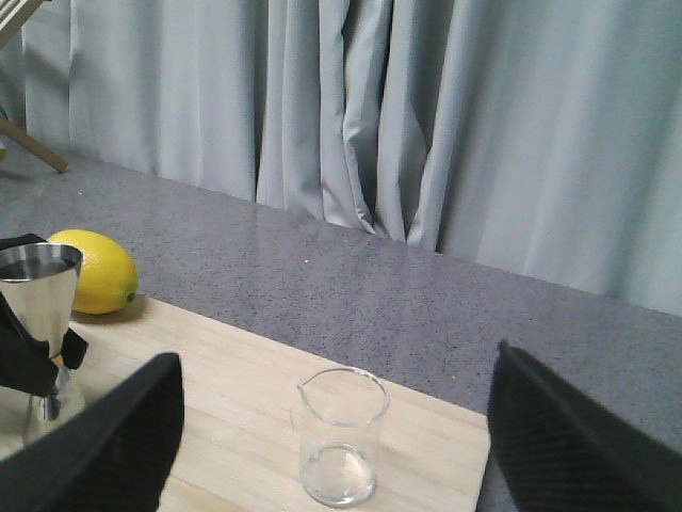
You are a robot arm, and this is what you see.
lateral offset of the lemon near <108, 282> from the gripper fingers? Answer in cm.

That's 18.2 cm left.

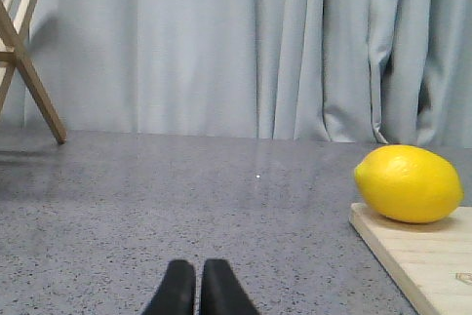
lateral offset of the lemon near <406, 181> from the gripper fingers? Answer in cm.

That's 16.1 cm right.

